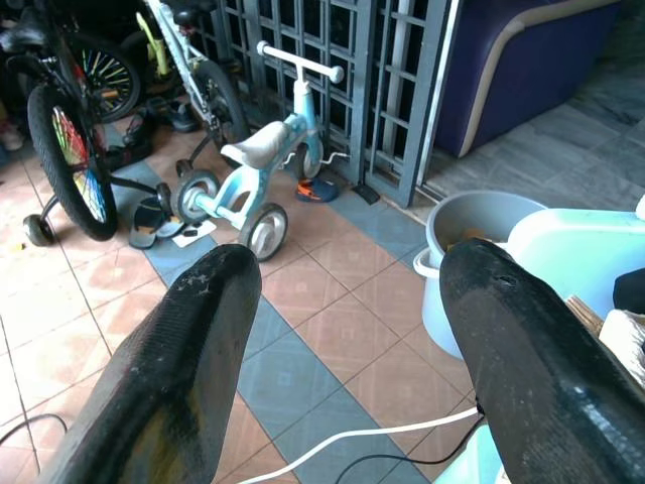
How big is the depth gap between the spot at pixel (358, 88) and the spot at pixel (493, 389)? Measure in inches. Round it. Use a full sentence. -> The range offset of the spot at pixel (358, 88) beyond the spot at pixel (493, 389) is 46in.
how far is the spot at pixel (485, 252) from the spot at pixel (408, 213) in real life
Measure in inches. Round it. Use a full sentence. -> A straight line from the spot at pixel (408, 213) to the spot at pixel (485, 252) would be 50in long.
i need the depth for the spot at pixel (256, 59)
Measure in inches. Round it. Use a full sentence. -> From the lens, the spot at pixel (256, 59) is about 63in away.
